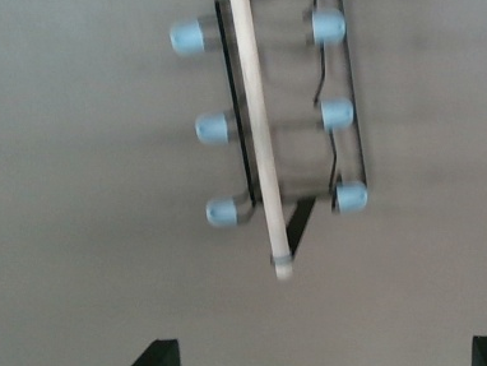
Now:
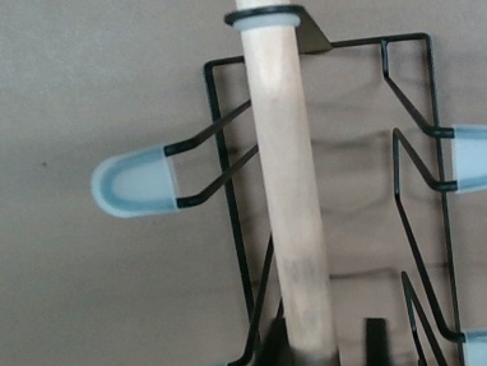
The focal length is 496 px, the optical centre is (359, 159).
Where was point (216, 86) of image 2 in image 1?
[221, 13]
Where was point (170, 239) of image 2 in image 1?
[195, 102]
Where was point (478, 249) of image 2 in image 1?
[373, 109]
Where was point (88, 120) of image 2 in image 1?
[148, 32]
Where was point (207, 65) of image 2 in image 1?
[216, 0]
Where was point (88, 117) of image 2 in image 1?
[148, 30]
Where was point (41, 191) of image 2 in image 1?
[122, 74]
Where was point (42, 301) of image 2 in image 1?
[122, 139]
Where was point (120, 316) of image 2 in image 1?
[167, 149]
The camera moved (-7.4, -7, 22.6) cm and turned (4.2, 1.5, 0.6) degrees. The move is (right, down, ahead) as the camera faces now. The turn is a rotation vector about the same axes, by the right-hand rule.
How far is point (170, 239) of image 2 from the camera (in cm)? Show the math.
Same point in image 1: (195, 102)
Lens distortion: small
Corrected for the turn = (195, 102) rotated by (-4.2, -1.5, -0.6) degrees = (181, 140)
Disparity in y = 140 − 239 = -99 px
Pixels from centre = 140 − 159 = -19 px
Depth = (focal length × move down − pixels from centre × move ahead) / disparity = (496 × (-7) − (-19) × 22.6) / (-99) = (-3472 − (-429.4)) / (-99) = -3042.6 / (-99) = 30.7 cm
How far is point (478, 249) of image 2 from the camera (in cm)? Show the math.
Same point in image 1: (373, 109)
Lens distortion: small
Corrected for the turn = (373, 109) rotated by (-4.2, -1.5, -0.6) degrees = (360, 145)
Disparity in x = 360 − 478 = -118 px
Pixels from centre = 360 − 359 = 1 px
Depth = (focal length × move right − pixels from centre × move ahead) / disparity = (496 × (-7.4) − 1 × 22.6) / (-118) = (-3670.4 − 22.6) / (-118) = -3693 / (-118) = 31.3 cm
